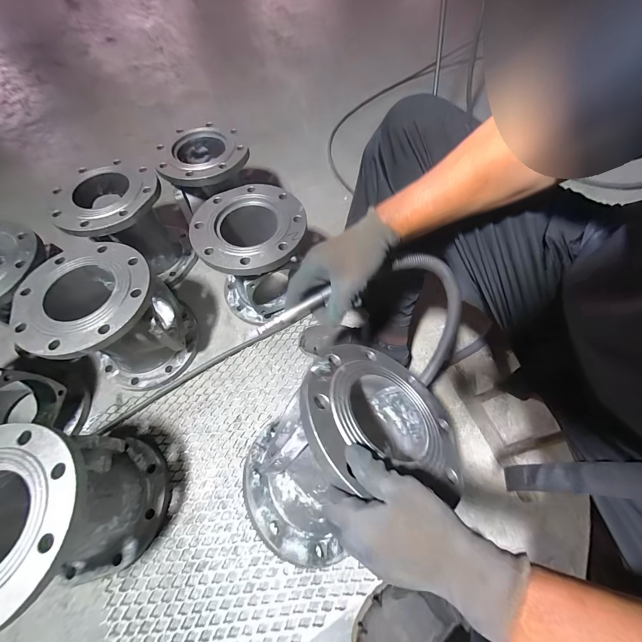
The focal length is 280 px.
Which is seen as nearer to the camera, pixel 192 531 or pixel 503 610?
pixel 503 610

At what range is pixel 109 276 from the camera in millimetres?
591

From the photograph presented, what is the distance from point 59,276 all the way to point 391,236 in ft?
2.01

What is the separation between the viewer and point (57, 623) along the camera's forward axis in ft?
1.63

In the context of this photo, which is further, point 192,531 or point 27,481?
point 192,531

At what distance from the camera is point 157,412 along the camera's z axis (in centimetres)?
65.7

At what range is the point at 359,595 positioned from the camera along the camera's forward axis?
1.635ft

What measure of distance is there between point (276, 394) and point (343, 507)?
0.42 meters

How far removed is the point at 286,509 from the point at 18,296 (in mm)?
615

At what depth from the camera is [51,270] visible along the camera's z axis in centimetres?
54.5

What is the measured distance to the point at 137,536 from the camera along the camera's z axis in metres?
0.53

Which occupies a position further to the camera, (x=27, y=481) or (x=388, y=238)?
(x=27, y=481)

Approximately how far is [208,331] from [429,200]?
2.037 feet

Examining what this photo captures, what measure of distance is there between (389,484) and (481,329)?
598 millimetres

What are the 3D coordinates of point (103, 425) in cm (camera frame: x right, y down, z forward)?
(-49.7, 23.8, 64.3)

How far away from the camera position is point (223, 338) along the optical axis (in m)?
0.74

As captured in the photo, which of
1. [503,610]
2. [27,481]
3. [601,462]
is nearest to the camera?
[503,610]

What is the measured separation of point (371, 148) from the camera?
395 mm

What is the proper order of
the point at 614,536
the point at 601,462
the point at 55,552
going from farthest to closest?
the point at 55,552 > the point at 601,462 > the point at 614,536

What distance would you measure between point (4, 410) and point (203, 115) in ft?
5.18

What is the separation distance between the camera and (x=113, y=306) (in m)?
0.50

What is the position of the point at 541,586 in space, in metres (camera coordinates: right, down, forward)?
(0.153, 0.184, 0.195)

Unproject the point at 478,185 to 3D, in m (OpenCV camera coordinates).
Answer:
(0.166, -0.143, 0.296)
